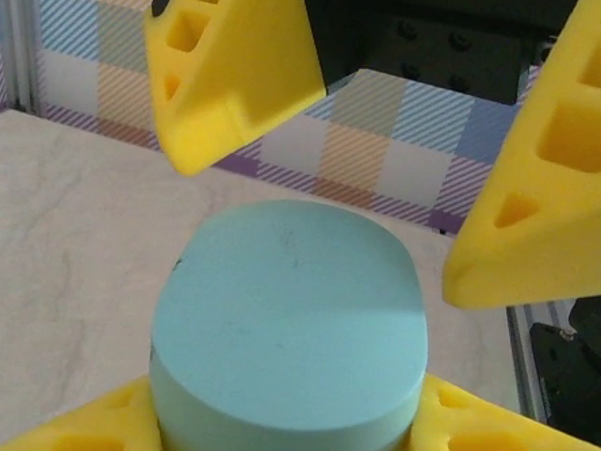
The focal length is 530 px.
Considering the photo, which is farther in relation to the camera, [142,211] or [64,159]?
[64,159]

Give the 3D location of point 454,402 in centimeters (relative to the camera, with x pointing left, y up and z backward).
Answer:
(-2.2, -2.5, -7.7)

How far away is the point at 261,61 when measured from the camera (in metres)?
0.132

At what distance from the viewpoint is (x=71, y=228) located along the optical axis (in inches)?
22.17

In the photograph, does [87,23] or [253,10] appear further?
[87,23]

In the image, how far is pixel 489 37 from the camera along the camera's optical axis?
13.8 cm

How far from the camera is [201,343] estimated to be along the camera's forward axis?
6.7 centimetres

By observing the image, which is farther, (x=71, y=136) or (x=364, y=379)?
(x=71, y=136)

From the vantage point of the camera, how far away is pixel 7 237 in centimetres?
53.2

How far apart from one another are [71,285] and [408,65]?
1.419 ft

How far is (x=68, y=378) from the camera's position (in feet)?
1.368

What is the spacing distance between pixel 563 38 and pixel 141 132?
78.7 cm

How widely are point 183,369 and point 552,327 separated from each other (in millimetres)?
585

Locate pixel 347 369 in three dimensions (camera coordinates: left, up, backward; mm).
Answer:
(-6, -17, -65)

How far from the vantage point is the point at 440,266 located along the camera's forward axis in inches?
25.24

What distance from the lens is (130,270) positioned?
0.530 m

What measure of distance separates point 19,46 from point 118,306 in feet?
1.576

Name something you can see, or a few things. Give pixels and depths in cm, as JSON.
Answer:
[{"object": "charging case", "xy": [288, 377], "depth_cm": 6.3}]
